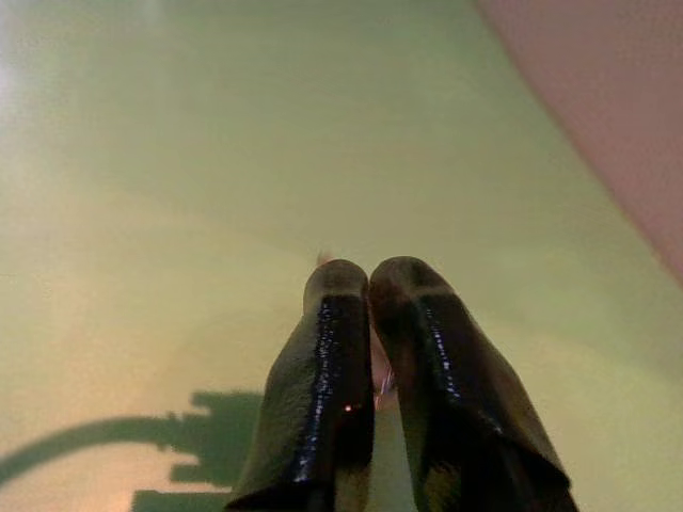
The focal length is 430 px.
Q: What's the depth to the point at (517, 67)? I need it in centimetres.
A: 26.1 cm
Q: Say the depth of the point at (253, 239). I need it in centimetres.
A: 13.9 cm
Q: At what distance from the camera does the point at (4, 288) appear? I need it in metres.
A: 0.112 m
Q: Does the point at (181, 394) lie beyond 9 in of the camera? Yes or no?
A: No
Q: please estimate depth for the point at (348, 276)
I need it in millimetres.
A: 86 mm
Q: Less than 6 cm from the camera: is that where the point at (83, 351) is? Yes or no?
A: No
